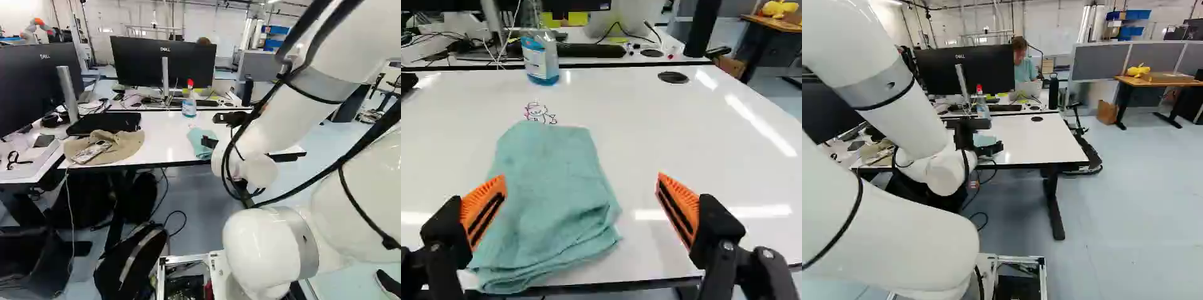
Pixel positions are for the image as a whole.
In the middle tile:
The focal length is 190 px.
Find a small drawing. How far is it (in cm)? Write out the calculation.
Position in the image: (539, 112)
Opposite edges: (524, 108), (554, 114)
Span in pixels = √((554 - 524)² + (114 - 108)²) = 31 px
Physical span ≈ 7.5 cm
Distance from the camera = focal length × physical span / span in pixels = 190 × 7.5 / 31 = 46.0 cm
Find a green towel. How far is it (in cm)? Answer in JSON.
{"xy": [547, 199], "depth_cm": 23.3}
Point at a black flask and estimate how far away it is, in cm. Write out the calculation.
Position in the image: (705, 12)
Opposite edges: (696, 9), (717, 14)
Span in pixels = √((717 - 696)² + (14 - 9)²) = 22 px
Physical span ≈ 7.3 cm
Distance from the camera = focal length × physical span / span in pixels = 190 × 7.3 / 22 = 63.0 cm
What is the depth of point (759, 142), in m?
0.362
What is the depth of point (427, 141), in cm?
36.4
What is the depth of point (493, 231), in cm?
20.4
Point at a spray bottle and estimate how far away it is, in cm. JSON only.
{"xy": [539, 39], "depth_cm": 47.9}
